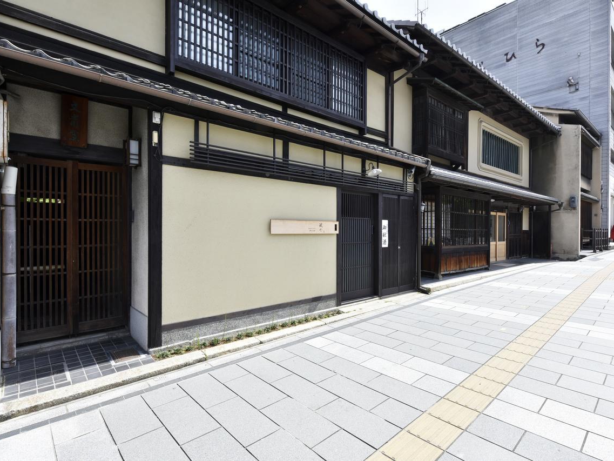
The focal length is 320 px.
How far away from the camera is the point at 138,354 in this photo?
4.79 m

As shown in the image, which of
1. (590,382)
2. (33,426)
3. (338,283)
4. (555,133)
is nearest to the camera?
(33,426)

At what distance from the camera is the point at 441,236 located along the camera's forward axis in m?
11.1

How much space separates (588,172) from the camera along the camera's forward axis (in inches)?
910

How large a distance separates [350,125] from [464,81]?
625cm

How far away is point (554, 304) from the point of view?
805cm

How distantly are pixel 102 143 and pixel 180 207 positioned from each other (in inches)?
66.3

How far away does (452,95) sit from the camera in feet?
36.7

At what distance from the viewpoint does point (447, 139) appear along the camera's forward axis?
11.3 meters

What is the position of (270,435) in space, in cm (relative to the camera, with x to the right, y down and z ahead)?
(-34, 195, 307)

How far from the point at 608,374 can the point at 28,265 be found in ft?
27.0

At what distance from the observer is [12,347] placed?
4194 millimetres

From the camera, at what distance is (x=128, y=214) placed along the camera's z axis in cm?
547

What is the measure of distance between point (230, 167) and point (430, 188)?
26.1 feet

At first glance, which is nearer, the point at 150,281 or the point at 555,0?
the point at 150,281

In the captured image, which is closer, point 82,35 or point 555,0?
point 82,35

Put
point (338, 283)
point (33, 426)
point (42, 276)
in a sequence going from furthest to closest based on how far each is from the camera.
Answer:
point (338, 283)
point (42, 276)
point (33, 426)

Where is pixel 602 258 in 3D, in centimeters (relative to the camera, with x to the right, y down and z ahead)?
(1700, 161, 1812)

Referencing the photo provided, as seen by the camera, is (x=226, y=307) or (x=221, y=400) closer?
(x=221, y=400)

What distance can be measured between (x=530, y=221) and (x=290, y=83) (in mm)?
18215

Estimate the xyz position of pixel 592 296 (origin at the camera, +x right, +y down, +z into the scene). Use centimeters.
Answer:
(796, 185, 878)

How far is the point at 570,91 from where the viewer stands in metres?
25.0

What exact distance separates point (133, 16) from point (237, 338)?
533 centimetres
